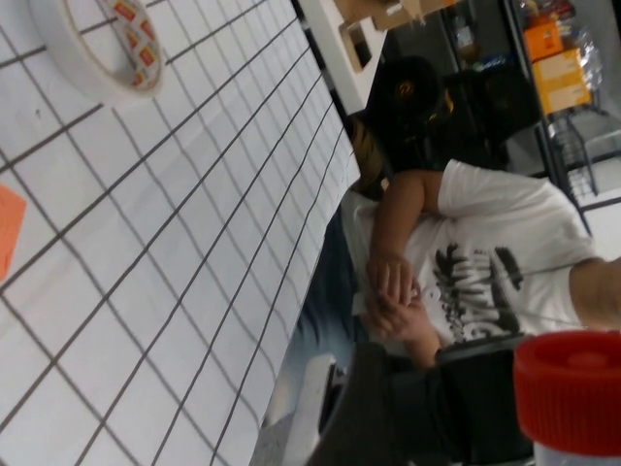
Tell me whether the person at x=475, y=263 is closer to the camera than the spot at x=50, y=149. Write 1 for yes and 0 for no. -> 0
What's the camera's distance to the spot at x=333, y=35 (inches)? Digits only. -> 40.6
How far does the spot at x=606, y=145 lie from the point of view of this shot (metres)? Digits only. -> 2.994
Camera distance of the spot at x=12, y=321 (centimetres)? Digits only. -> 25.4
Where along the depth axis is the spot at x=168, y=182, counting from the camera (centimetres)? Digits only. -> 40.1
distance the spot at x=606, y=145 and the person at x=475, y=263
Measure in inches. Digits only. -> 98.5
